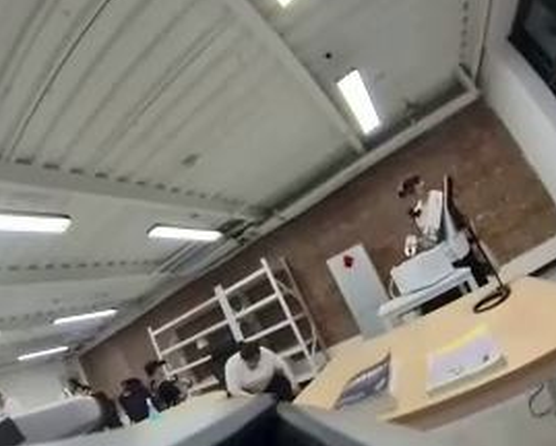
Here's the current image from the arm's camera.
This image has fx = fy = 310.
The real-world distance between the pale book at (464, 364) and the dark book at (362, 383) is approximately 0.27 m.
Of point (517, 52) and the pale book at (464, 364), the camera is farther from point (517, 52).
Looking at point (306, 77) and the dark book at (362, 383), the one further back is point (306, 77).
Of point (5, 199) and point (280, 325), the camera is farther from point (280, 325).
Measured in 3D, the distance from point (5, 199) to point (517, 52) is 5.24 m.
